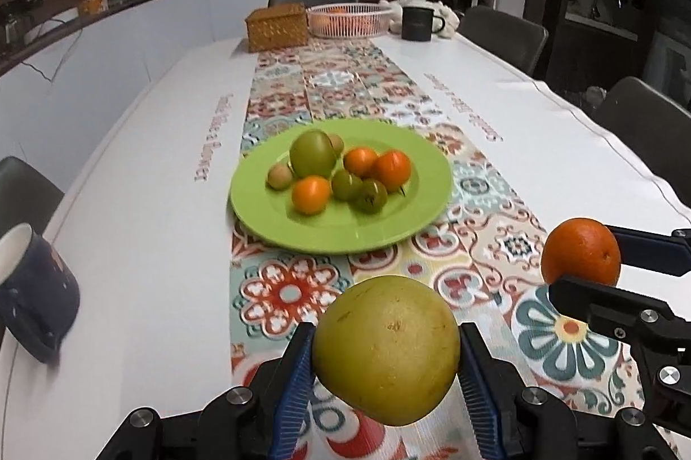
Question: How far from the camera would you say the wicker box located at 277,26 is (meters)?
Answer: Roughly 0.717 meters

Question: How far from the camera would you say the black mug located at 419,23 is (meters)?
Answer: Roughly 0.784 meters

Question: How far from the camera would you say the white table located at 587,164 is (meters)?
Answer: Roughly 0.414 meters

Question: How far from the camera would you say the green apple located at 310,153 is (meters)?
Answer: Roughly 0.318 meters

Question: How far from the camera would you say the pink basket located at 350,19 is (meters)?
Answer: Roughly 0.771 meters

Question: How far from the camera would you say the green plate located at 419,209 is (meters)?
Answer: Roughly 0.303 meters

